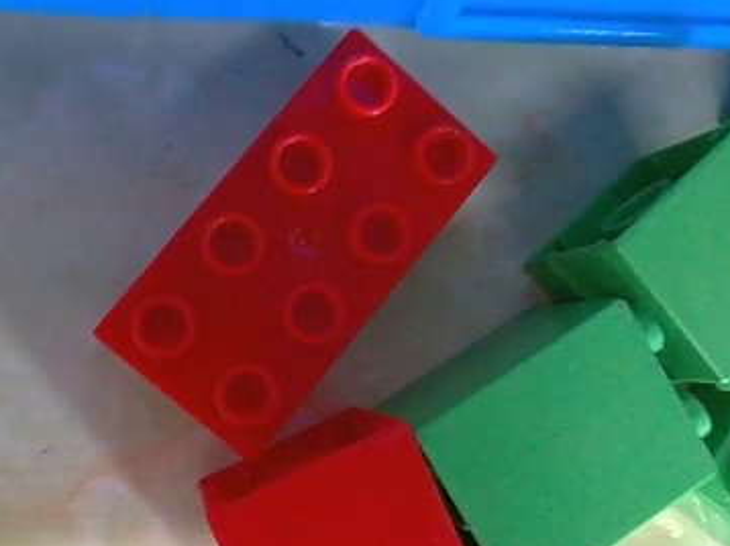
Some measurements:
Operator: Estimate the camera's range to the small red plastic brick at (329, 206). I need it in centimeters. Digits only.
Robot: 12.4
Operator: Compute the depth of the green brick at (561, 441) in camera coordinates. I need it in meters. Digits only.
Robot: 0.118
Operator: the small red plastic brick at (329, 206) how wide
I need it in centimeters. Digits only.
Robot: 3.0
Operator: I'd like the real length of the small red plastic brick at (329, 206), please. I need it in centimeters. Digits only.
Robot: 6.1
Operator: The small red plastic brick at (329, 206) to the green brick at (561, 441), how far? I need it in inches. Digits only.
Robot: 2.0
